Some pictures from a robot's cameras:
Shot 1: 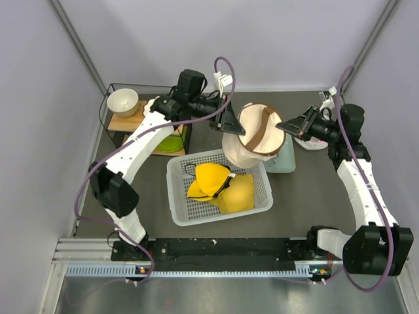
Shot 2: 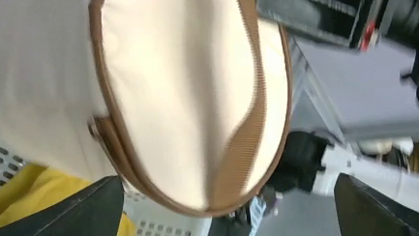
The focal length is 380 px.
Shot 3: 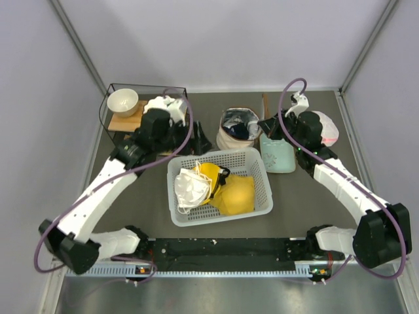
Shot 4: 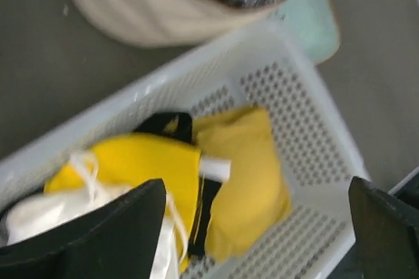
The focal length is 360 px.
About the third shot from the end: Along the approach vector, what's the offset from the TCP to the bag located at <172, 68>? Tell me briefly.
Roughly 6.2 centimeters ahead of the tips.
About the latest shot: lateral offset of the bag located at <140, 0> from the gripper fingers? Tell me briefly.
Around 9.1 centimeters left.
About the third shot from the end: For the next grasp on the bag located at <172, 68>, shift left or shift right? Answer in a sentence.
It's left for the bag located at <172, 68>.
